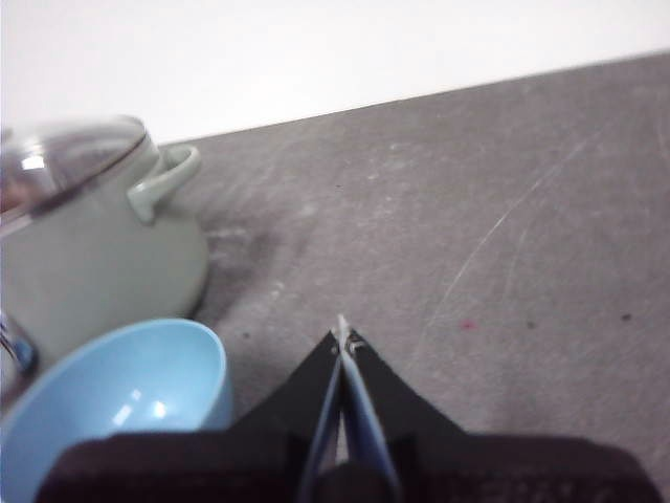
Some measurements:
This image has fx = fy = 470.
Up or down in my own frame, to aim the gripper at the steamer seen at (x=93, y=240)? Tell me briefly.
The gripper should go down.

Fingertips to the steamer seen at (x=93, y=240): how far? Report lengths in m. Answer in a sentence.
Distance from the claw tips to the steamer seen at (x=93, y=240) is estimated at 0.216 m.

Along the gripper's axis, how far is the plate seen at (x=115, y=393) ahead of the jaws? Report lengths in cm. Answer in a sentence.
The approach depth from the fingertips to the plate seen at (x=115, y=393) is about 12.4 cm.

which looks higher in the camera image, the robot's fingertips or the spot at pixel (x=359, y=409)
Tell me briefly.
The robot's fingertips are higher in the camera image.

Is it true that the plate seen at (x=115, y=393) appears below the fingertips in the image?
Yes.

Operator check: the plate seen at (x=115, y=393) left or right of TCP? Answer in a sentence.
To bring the tool in line with the plate seen at (x=115, y=393), nudge it left.

